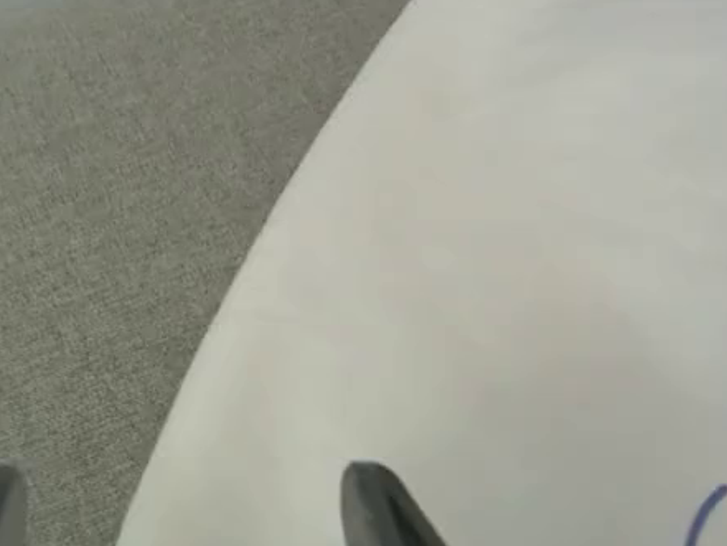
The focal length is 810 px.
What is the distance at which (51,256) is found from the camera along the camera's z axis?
195mm

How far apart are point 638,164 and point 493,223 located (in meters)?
0.038

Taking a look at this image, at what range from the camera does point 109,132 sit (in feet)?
0.716

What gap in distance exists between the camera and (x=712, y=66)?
21.5 centimetres

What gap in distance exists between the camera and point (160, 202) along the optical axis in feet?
0.672

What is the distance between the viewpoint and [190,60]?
0.767 ft

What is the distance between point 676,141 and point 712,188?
0.047 ft

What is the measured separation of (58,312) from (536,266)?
0.363 feet

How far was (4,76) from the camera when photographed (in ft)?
0.751

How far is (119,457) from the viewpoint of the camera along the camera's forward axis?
16.6cm

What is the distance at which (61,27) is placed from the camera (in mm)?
240

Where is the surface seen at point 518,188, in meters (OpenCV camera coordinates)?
(0.034, -0.019, 0.199)

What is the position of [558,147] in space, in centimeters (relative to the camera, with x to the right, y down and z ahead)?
(4.4, -2.8, 20.5)

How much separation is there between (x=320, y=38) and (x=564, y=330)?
0.364ft

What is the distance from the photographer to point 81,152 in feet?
0.702

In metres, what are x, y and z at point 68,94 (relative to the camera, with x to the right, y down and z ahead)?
(-0.083, -0.051, 0.226)
